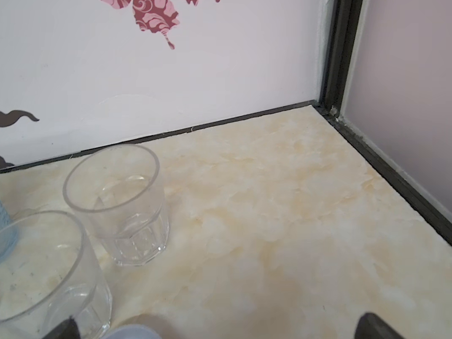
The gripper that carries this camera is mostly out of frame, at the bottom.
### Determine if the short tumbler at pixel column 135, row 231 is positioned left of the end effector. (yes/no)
yes

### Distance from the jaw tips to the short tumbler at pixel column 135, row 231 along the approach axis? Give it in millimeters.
I'd say 138 millimeters.

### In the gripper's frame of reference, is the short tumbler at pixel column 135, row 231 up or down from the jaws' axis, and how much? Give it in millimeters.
It's 70 millimeters down in the gripper's frame.

